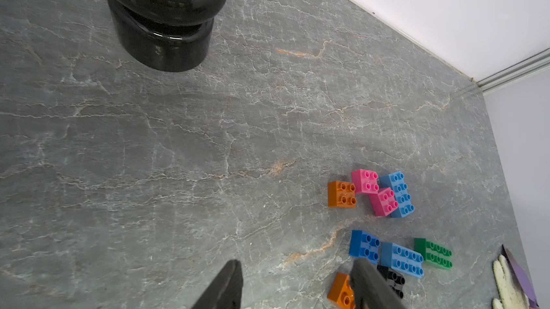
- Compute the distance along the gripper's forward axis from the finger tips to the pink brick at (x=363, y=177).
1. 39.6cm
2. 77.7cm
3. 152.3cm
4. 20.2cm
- 4.
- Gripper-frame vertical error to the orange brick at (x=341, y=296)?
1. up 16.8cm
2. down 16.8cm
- 2.
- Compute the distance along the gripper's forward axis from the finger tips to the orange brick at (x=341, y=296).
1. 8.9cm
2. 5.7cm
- 1.
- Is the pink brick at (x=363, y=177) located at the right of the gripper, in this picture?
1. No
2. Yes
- 2.
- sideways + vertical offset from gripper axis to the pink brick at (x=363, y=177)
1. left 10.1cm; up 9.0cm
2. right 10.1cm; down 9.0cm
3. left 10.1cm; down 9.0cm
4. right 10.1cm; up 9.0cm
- 2.
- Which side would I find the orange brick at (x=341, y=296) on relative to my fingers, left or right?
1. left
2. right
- 2.
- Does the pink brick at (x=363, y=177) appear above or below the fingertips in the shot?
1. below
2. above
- 2.
